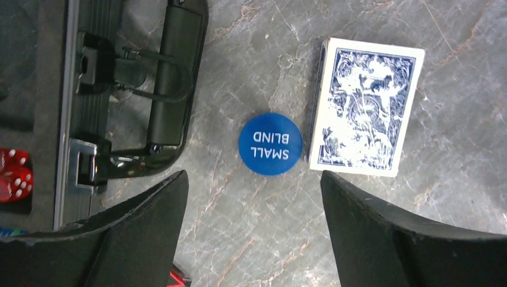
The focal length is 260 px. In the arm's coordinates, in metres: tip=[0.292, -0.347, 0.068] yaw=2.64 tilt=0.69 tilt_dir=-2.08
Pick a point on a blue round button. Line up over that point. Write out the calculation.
Blue round button: at (269, 137)
Going straight down, the gripper lands at: (254, 156)
Error right in the picture ≈ 0.012 m
Error up in the picture ≈ 0.015 m
Picture right, in the arm's axes = (cos(yaw), sin(yaw)) = (cos(2.64), sin(2.64)) = (-0.877, 0.481)
Picture up, in the arm's axes = (-sin(yaw), cos(yaw)) = (-0.481, -0.877)
Move = error right × picture right + error up × picture up = 0.012 × (-0.877, 0.481) + 0.015 × (-0.481, -0.877) = (-0.018, -0.007) m
Target = tip + move = (0.292, -0.347) + (-0.018, -0.007) = (0.274, -0.354) m
Length of the move = √((-0.018)² + (-0.007)²) = 0.019 m
Lined up before moving (within 0.02 m)? 0.019 < 0.02, so yes
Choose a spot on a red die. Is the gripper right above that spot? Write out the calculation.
Red die: at (16, 176)
Going straight down, the gripper lands at: (254, 156)
Error right in the picture ≈ -0.146 m
Error up in the picture ≈ -0.002 m
Picture right, in the arm's axes = (cos(yaw), sin(yaw)) = (cos(2.64), sin(2.64)) = (-0.877, 0.481)
Picture up, in the arm's axes = (-sin(yaw), cos(yaw)) = (-0.481, -0.877)
Move = error right × picture right + error up × picture up = -0.146 × (-0.877, 0.481) + (-0.002) × (-0.481, -0.877) = (0.129, -0.068) m
Target = tip + move = (0.292, -0.347) + (0.129, -0.068) = (0.421, -0.415) m
Length of the move = √(0.129² + (-0.068)²) = 0.146 m
Lined up (within 0.02 m)? 0.146 ≥ 0.02, so no
